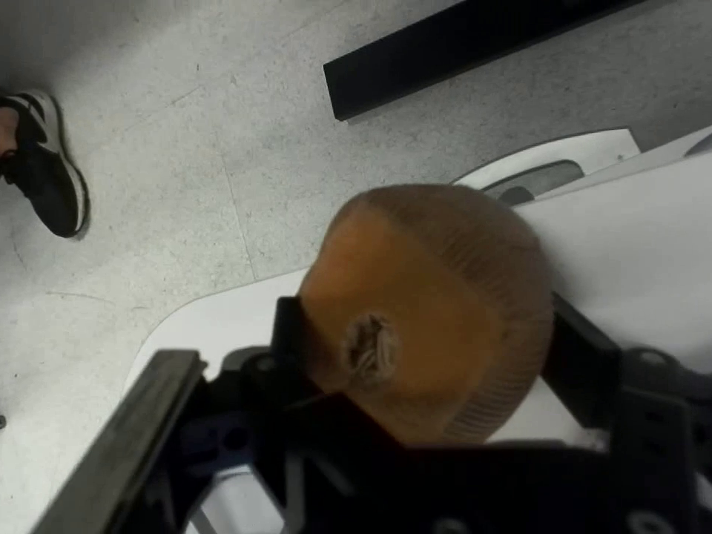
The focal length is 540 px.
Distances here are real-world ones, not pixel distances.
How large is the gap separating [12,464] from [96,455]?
111.6 cm

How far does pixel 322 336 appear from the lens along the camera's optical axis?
0.463ft

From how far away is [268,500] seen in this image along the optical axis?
0.219 m

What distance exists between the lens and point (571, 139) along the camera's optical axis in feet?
0.930

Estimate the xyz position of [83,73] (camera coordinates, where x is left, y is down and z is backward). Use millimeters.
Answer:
(446, -317, -869)

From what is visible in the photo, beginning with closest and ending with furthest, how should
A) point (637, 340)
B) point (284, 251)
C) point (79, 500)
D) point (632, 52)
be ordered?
point (79, 500)
point (637, 340)
point (632, 52)
point (284, 251)

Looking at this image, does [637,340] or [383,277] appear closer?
[383,277]

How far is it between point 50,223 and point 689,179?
91.8 cm

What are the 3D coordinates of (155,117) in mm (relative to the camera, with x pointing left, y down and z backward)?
(306, -228, -814)

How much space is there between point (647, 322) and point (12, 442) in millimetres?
1123

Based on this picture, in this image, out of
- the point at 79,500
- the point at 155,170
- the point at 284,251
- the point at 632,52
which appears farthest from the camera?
the point at 155,170

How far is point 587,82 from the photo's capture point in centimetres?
58.5

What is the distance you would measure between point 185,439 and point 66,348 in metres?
0.936

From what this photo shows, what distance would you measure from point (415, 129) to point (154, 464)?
0.614 m

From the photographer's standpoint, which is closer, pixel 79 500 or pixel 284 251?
pixel 79 500

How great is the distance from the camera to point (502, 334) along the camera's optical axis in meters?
0.125

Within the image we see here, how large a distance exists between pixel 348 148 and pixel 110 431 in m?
0.627

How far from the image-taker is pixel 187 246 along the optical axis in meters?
0.801

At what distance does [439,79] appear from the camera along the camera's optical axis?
0.623 m

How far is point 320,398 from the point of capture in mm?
100

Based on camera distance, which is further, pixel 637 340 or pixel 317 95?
pixel 317 95

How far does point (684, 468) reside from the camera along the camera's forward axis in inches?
3.29

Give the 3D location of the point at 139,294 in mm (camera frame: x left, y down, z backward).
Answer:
(341, 44, -840)
